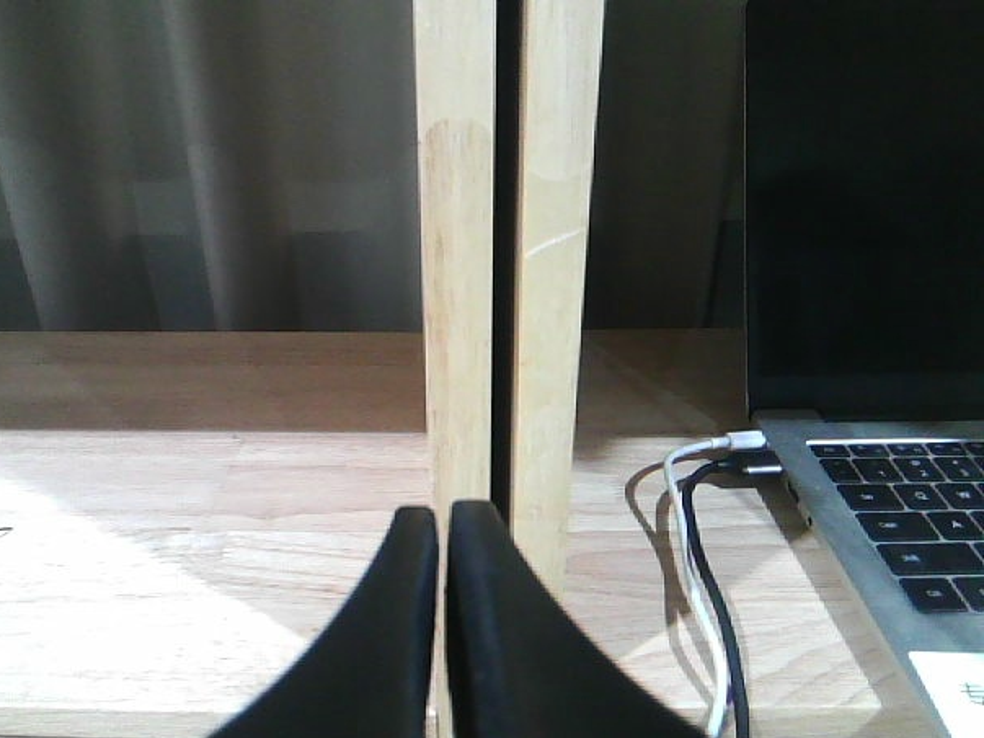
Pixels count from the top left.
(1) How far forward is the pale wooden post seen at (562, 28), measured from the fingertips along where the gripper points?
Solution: Looks like 3.7 in.
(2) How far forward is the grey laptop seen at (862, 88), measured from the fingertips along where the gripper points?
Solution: Looks like 12.6 in.
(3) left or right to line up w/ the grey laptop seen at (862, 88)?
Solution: Right, judging by the image.
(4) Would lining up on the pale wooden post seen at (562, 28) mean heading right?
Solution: yes
